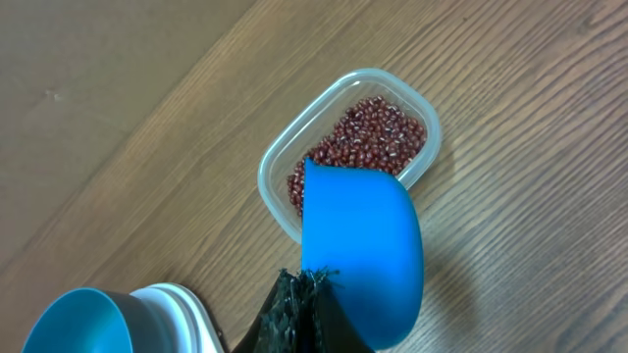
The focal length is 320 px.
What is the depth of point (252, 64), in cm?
44.7
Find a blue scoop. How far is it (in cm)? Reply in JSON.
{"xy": [360, 221], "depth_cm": 11.6}
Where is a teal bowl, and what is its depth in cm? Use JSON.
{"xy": [96, 320], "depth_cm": 34.8}
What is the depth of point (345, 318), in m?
0.067
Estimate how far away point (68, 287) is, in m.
0.476
